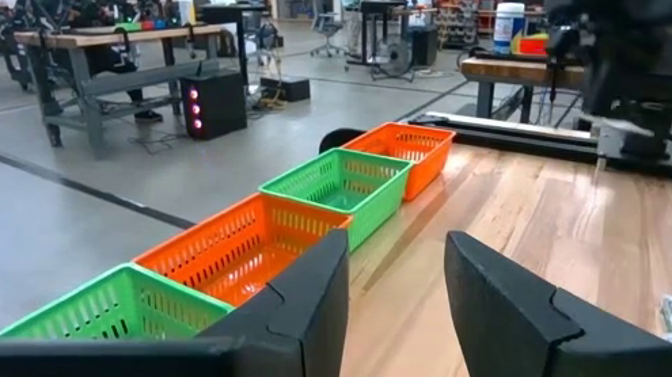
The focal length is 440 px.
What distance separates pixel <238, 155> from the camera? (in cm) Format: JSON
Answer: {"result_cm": 311.5}
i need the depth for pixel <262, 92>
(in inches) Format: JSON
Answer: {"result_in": 173.9}
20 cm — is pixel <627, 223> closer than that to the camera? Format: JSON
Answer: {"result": false}
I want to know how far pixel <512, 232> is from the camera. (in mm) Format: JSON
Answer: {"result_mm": 472}
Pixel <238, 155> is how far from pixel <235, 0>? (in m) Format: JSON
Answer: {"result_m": 1.397}
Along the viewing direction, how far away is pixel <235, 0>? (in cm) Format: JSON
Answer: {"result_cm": 360.4}
